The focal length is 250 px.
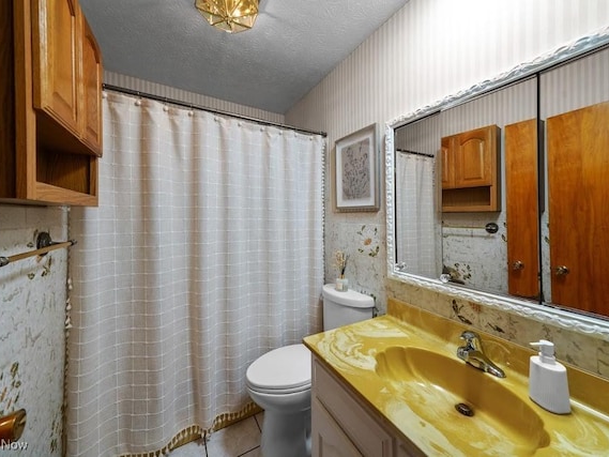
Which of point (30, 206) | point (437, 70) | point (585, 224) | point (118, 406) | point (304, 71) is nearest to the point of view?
point (585, 224)

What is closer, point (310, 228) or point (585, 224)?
point (585, 224)

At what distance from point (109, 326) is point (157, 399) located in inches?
17.9

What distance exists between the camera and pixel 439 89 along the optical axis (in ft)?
3.51

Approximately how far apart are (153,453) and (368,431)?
127 centimetres

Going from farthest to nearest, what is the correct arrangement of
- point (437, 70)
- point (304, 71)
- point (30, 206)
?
point (304, 71) → point (437, 70) → point (30, 206)

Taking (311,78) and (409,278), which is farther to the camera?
(311,78)

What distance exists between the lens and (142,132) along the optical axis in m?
1.29

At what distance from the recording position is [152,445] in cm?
131

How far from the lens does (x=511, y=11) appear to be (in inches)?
33.0

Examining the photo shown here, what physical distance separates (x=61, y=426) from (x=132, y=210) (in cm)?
102

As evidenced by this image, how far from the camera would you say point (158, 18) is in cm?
134

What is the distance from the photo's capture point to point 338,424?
0.84m

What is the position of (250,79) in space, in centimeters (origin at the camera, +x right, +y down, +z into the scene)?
(-39, -110, 187)

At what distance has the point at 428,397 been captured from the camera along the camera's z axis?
0.85m

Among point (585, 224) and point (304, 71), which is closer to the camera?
point (585, 224)

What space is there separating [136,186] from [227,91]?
1.21m

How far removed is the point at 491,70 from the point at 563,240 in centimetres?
64

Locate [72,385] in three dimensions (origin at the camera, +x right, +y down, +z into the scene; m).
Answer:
(-1.04, 0.71, 1.15)

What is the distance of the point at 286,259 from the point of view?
1704 mm

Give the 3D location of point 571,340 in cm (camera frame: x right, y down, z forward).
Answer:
(77, 32, 70)

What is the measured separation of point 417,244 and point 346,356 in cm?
62

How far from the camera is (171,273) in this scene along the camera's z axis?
136 cm
